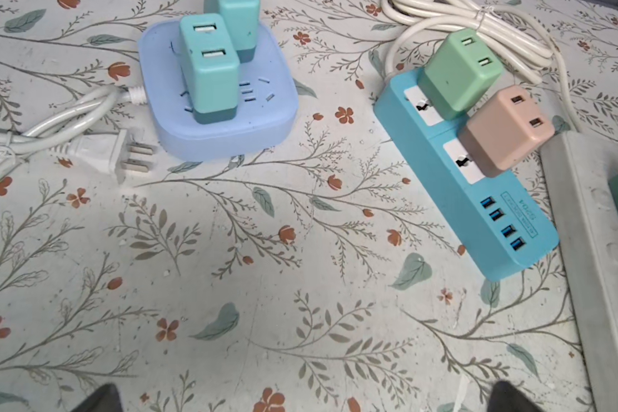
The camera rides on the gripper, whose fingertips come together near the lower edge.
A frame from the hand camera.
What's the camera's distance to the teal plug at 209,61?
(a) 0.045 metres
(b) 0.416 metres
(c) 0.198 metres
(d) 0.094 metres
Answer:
(c) 0.198 metres
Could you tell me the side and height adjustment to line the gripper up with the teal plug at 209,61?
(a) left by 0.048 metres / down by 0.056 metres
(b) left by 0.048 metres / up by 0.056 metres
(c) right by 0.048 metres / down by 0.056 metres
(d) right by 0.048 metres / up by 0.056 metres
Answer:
(b) left by 0.048 metres / up by 0.056 metres
